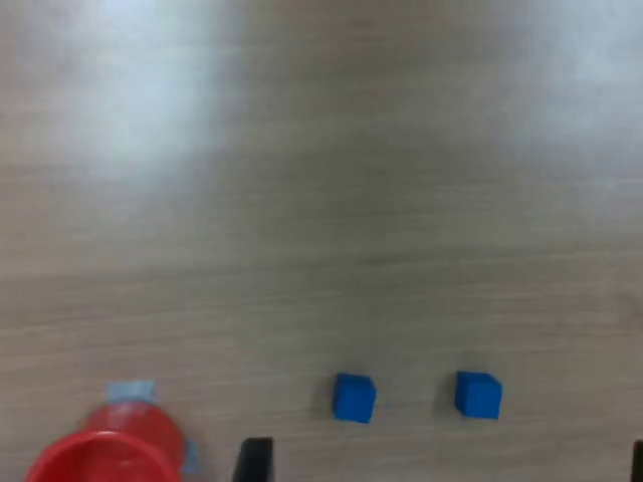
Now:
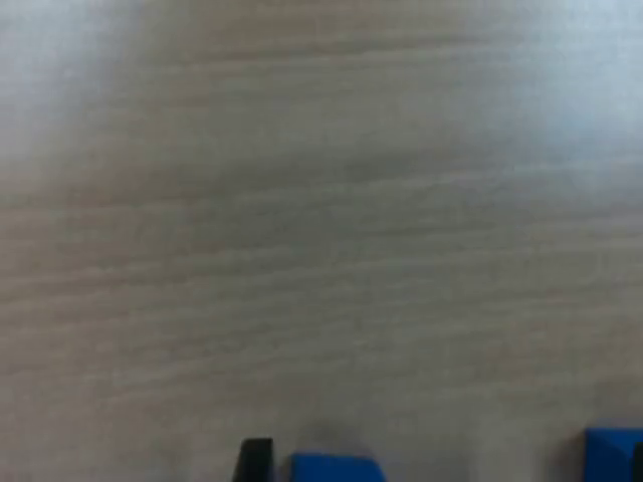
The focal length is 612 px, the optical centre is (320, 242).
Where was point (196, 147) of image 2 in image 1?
[310, 252]
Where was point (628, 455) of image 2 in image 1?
[469, 381]
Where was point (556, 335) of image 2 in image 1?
[449, 333]
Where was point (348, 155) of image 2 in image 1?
[368, 257]
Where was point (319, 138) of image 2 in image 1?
[358, 250]
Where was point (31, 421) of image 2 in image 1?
[242, 353]
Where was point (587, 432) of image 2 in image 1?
[458, 372]
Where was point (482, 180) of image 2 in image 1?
[422, 269]
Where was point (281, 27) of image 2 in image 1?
[345, 208]
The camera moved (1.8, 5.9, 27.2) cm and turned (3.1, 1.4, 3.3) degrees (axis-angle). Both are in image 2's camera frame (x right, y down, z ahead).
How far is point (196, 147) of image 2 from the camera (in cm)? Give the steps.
Match in image 1: (310, 252)
Lens distortion: small
Corrected for the turn = (310, 252) rotated by (-3.1, -1.4, -3.3) degrees = (297, 286)
Shift in y = 286 - 147 = 139 px
Pixels from centre = 286 - 242 = 44 px
Depth = (focal length * move down - pixels from centre * move ahead) / shift = (612 * 5.9 - 44 * 27.2) / 139 = (3610.8 - 1196.8) / 139 = 2414 / 139 = 17.4 cm
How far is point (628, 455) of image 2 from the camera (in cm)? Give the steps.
Match in image 1: (469, 381)
Lens distortion: small
Corrected for the turn = (469, 381) rotated by (-3.1, -1.4, -3.3) degrees = (464, 407)
Shift in x = 464 - 628 = -164 px
Pixels from centre = 464 - 320 = 144 px
Depth = (focal length * move right - pixels from centre * move ahead) / shift = (612 * 1.8 - 144 * 27.2) / (-164) = (1101.6 - 3916.8) / (-164) = -2815.2 / (-164) = 17.2 cm
